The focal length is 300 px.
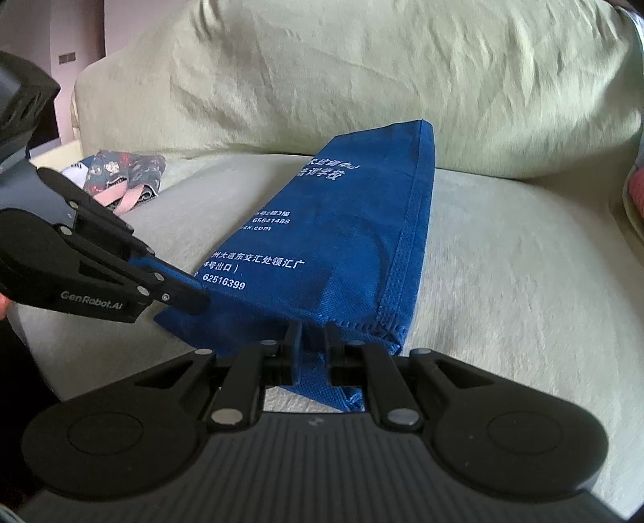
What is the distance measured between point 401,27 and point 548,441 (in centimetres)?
54.3

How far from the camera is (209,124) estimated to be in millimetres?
653

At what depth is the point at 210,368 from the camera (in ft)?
0.259

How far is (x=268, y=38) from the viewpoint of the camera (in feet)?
1.504

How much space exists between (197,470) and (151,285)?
131 mm

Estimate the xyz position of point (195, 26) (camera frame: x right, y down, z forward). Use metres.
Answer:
(-0.312, -0.590, 0.513)

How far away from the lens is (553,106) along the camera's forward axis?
325mm

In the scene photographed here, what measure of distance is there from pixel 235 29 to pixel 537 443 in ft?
2.407

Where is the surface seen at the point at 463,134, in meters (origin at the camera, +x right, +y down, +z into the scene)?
(0.230, -0.214, 0.413)

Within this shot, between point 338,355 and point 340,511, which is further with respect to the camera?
point 338,355

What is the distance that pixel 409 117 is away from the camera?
1.436 feet

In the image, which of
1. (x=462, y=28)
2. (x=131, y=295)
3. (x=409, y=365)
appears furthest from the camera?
(x=462, y=28)

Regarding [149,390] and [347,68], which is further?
[347,68]

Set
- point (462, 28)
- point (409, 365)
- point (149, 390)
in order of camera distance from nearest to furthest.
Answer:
point (149, 390) < point (409, 365) < point (462, 28)

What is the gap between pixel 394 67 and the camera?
405 millimetres

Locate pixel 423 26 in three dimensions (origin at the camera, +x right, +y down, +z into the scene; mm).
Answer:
(165, -388, 349)

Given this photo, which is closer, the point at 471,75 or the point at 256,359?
the point at 256,359

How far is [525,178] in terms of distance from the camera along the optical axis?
42.9 centimetres

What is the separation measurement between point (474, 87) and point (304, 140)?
33.4cm

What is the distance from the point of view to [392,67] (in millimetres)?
406

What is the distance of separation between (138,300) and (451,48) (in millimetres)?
519

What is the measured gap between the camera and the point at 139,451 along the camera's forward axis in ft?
0.135

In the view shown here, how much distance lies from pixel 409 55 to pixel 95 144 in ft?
3.880
